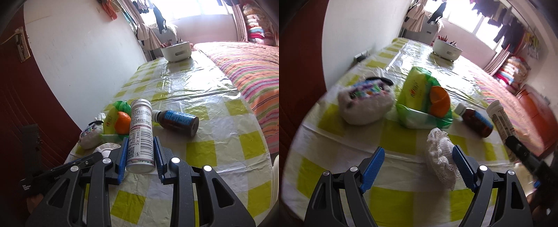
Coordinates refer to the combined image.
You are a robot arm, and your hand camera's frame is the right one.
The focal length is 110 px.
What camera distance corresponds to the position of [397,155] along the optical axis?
0.145m

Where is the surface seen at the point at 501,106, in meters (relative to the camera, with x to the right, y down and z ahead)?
(0.133, -0.019, 0.134)

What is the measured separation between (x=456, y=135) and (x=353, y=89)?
0.679 feet

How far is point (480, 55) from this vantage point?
214.3 cm

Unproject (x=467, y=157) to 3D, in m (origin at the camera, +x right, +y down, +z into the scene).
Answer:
(0.046, 0.036, 0.088)

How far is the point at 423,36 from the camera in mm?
1609

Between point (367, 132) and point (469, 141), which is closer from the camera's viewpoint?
point (367, 132)

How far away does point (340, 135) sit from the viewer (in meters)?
0.127

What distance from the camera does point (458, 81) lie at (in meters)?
0.438

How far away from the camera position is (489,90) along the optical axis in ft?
1.917

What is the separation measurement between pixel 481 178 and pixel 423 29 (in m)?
2.161

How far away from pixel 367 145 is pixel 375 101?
0.206ft

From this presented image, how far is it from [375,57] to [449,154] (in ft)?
1.232

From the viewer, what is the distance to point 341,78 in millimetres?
198

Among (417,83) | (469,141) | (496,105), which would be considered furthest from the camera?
(469,141)

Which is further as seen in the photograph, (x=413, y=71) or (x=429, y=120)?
(x=413, y=71)

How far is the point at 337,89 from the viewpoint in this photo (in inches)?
6.81
